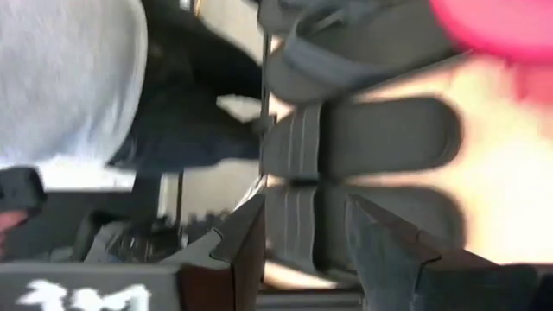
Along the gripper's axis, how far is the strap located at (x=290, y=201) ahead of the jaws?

0.241 m.

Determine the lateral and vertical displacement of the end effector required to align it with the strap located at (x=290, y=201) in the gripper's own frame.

Right: 0.007 m; down: 0.135 m.

